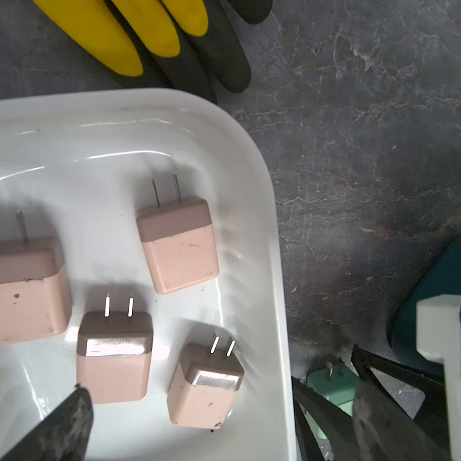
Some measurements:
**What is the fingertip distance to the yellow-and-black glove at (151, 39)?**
15.5 cm

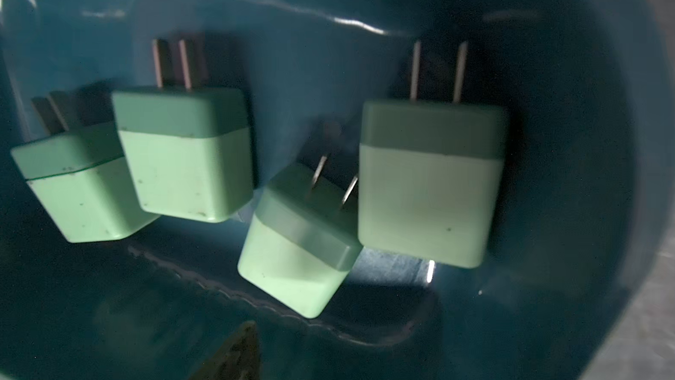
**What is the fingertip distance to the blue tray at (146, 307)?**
12.7 cm

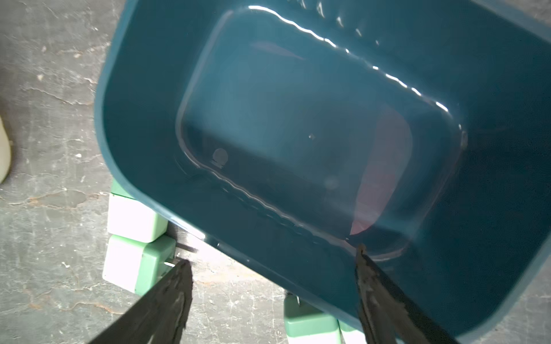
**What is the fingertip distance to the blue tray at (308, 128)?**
11.2 cm

